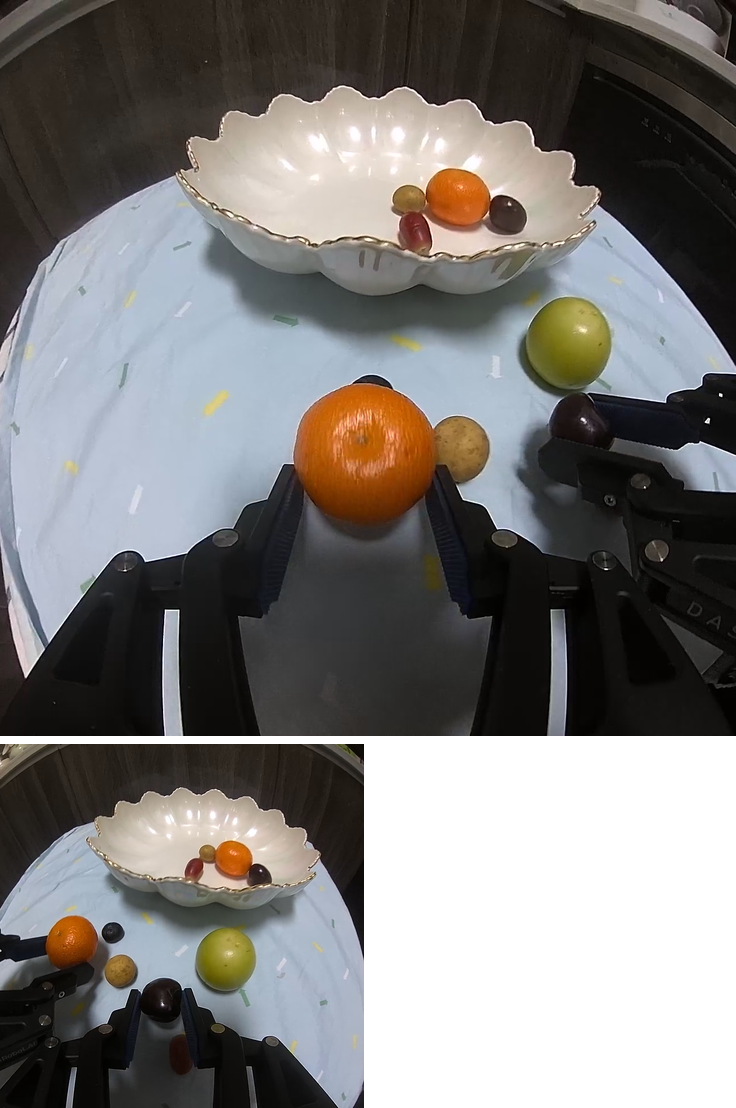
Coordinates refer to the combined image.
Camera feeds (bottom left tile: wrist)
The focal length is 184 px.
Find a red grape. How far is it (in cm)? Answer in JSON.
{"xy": [180, 1053], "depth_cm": 11.3}
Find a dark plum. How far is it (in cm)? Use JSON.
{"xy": [161, 1004], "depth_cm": 10.7}
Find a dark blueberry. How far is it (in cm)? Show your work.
Position in the image: (113, 932)
Edge pixels: (103, 938), (122, 926)
Apparent size = sqrt((122 - 103)^2 + (938 - 926)^2) = 22 px
Physical size ≈ 2.2 cm
Distance from the camera = focal length * physical size / apparent size = 184 * 2.2 / 22 = 18.4 cm
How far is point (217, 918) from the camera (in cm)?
17.8
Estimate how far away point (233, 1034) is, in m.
0.070
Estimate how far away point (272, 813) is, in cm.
19.2
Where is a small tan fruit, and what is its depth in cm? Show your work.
Position in the image: (120, 971)
Edge pixels: (113, 956), (127, 985)
Apparent size = sqrt((127 - 113)^2 + (985 - 956)^2) = 32 px
Physical size ≈ 2.7 cm
Distance from the camera = focal length * physical size / apparent size = 184 * 2.7 / 32 = 15.5 cm
